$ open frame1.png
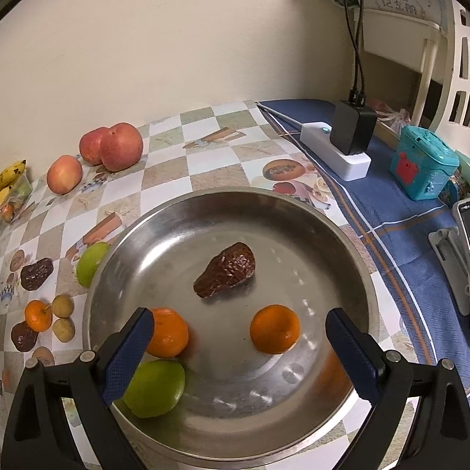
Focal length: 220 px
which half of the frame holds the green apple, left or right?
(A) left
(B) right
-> A
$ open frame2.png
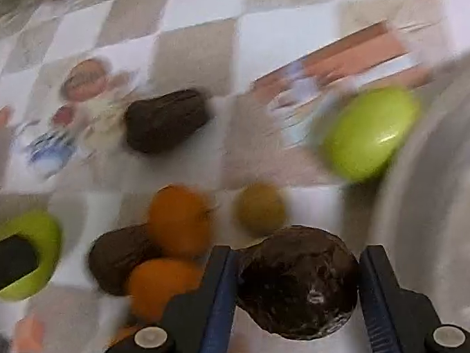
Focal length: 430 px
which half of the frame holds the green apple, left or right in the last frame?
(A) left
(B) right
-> B
